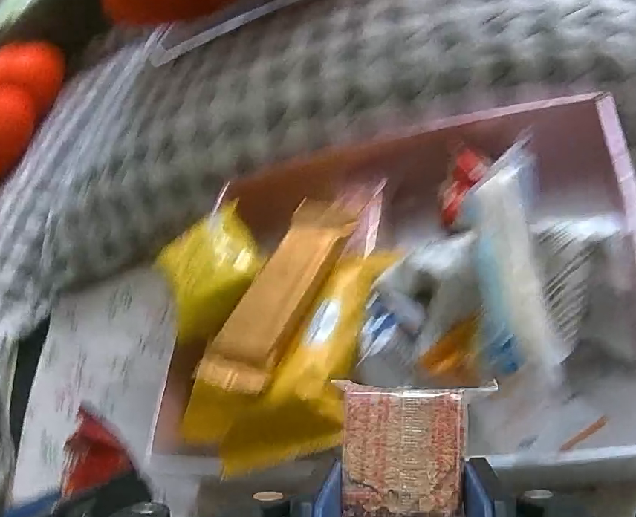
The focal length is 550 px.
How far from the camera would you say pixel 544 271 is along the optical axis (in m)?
0.208

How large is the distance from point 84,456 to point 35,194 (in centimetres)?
42.3

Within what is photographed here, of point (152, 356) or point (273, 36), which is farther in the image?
point (273, 36)

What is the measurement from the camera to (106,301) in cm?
44.9

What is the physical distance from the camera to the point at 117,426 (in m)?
0.362

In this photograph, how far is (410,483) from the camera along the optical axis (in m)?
0.127

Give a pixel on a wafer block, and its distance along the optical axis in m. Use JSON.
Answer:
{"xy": [404, 460], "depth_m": 0.130}

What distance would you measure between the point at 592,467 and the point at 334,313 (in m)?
0.129

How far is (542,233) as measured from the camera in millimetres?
215

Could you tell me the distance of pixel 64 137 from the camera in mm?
592

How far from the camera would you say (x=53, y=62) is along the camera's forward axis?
2.182ft

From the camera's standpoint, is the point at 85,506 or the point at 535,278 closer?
the point at 85,506

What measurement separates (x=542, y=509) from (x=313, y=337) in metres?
0.166

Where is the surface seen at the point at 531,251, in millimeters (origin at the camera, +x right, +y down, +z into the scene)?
(79, -4, 196)

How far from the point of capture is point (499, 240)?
20.1 cm

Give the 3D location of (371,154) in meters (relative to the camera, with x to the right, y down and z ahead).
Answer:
(0.031, -0.064, 0.334)

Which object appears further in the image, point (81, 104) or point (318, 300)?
point (81, 104)

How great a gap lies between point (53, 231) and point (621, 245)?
1.488 feet

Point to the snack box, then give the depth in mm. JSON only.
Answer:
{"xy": [633, 255], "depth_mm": 208}
